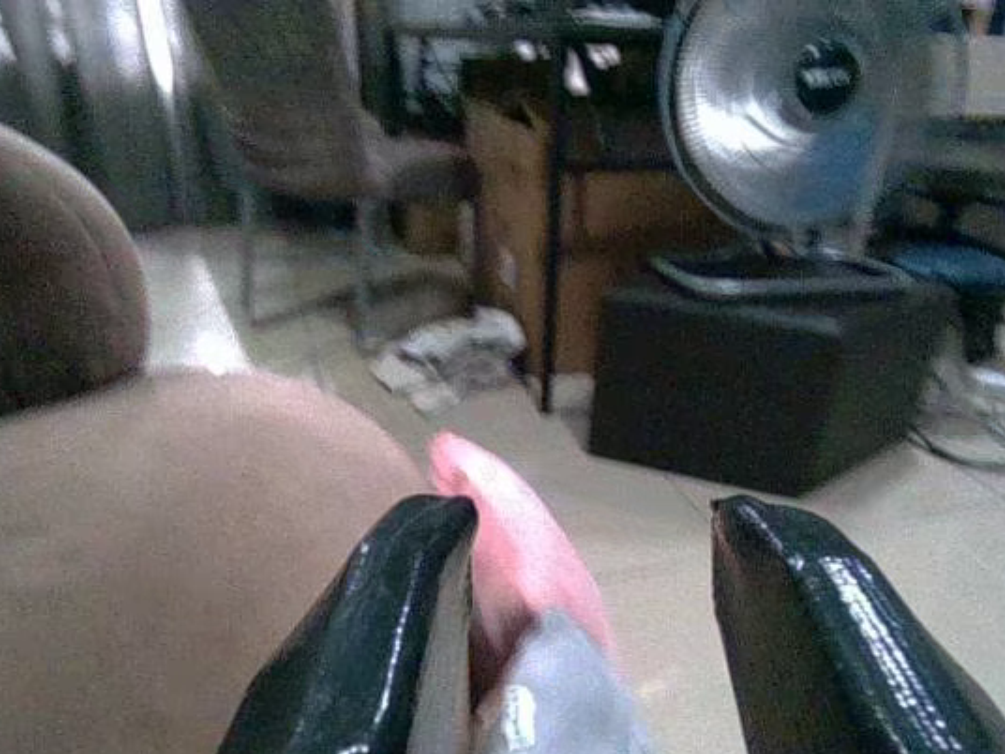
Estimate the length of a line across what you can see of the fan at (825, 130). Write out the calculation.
Real span ≈ 34.9 cm
Endpoints: (666, 130), (915, 130)
Apparent span = 915 - 666 = 249 px
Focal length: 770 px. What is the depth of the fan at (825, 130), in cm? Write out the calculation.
Depth = focal length · real span / apparent span = 770 · 34.9 / 249 = 107.9 cm
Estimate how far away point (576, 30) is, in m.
1.097
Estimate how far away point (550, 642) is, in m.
0.432
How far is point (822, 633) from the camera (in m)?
0.066
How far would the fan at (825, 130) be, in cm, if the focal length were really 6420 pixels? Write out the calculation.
Depth = focal length · real span / apparent span = 6420 · 34.9 / 249 = 899.8 cm
